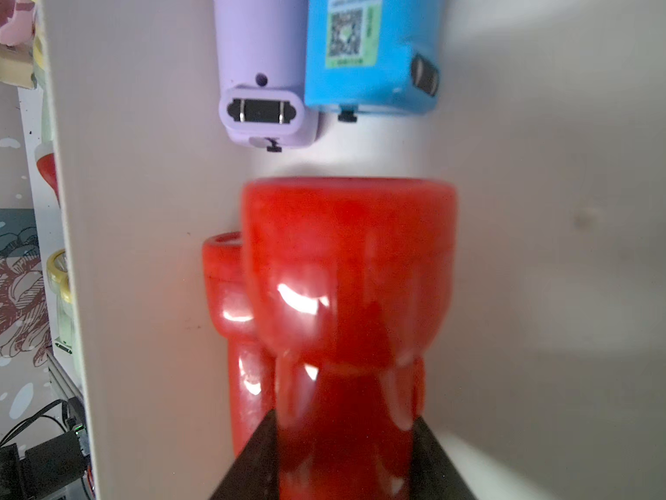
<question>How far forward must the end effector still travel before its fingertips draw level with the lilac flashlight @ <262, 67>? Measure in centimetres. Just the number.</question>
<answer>4.8</answer>
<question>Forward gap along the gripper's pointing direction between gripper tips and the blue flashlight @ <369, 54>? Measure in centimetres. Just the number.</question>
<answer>2.4</answer>
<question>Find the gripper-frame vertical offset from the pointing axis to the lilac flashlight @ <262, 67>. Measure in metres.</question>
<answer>up: 0.097</answer>
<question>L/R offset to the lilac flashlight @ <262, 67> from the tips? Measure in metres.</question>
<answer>left: 0.027</answer>
